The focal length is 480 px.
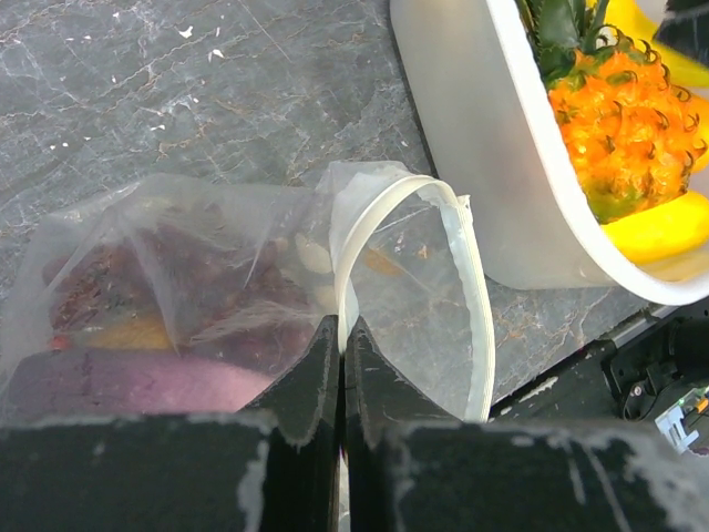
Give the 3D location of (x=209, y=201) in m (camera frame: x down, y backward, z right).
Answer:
(-0.044, -0.323, -0.098)

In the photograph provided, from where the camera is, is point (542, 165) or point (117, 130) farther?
point (117, 130)

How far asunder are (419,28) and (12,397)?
35.3 cm

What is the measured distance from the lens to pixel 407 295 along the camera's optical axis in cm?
37.1

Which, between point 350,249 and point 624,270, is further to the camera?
point 624,270

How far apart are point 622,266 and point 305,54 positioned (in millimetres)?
272

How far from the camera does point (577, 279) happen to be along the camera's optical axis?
0.311m

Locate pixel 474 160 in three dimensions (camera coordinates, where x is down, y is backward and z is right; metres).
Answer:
(-0.074, -0.337, 0.084)

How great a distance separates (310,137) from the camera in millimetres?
364

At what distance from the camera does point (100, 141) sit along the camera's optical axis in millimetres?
308

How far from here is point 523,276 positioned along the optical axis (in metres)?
0.360

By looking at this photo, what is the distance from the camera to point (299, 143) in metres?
0.360

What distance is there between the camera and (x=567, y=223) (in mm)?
257

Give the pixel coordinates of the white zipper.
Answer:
(384, 204)

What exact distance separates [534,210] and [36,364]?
30.5cm

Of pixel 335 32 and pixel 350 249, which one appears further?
pixel 335 32

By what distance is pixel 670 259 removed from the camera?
34.2cm

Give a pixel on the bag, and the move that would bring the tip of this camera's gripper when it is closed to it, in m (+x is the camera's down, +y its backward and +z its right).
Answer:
(194, 277), offset (-0.012, -0.149, -0.097)

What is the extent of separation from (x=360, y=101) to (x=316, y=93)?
0.037m
